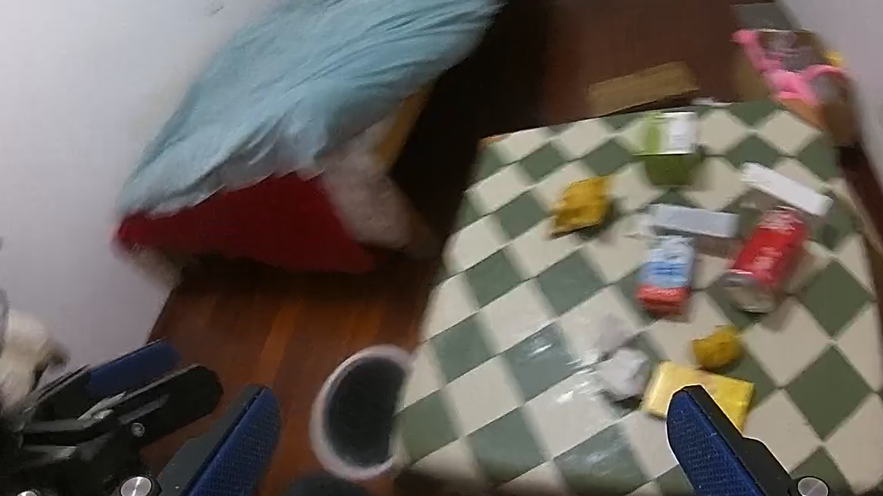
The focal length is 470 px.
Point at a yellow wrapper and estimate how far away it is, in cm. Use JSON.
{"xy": [583, 204], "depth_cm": 55.8}
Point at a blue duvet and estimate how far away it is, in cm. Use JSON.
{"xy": [342, 53], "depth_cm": 106.0}
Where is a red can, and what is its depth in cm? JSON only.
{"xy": [767, 257], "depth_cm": 38.6}
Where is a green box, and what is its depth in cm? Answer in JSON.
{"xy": [673, 147], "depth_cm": 52.6}
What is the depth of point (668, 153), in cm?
52.5
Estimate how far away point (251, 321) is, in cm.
151.2
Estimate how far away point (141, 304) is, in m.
1.736
